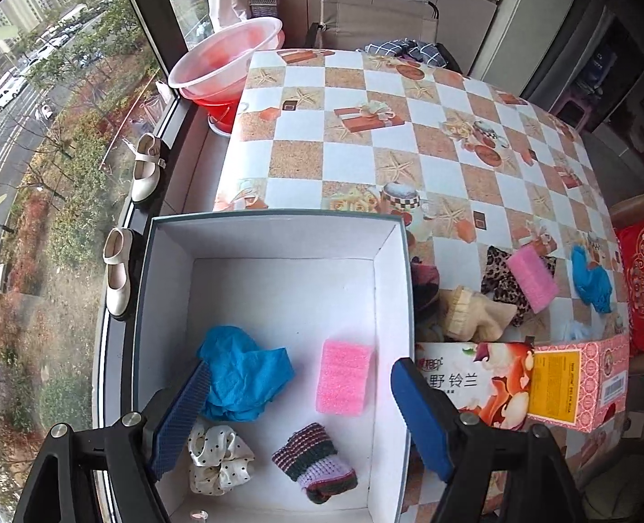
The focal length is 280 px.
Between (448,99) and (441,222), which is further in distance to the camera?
(448,99)

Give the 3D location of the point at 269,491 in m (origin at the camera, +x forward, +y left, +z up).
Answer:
(0.151, 0.036, -0.168)

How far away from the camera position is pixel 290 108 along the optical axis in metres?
0.275

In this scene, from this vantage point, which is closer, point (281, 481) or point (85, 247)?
point (281, 481)

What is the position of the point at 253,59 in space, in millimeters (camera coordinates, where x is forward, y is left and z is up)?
(311, 88, 291)

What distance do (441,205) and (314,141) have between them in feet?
0.449

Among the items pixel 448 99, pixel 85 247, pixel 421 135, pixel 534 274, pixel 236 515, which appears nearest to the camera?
pixel 236 515

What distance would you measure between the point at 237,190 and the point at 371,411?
0.213m

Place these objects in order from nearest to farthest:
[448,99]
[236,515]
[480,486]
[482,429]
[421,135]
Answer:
[480,486], [482,429], [236,515], [421,135], [448,99]

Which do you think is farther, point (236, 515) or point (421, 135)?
point (421, 135)

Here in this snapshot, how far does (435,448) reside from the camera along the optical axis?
63 millimetres

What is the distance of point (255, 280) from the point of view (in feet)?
0.676

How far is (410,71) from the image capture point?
32.3cm

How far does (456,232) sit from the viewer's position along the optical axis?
0.238m

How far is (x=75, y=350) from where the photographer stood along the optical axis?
0.599 metres

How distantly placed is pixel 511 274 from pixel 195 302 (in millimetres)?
281

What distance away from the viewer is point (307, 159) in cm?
25.2

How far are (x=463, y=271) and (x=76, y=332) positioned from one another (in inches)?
40.17

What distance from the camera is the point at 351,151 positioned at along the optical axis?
259 millimetres

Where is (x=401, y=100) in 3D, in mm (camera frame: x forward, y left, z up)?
(297, -102, 203)

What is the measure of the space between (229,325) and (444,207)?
0.712ft

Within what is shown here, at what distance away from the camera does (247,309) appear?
199mm

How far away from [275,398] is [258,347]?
0.039 meters
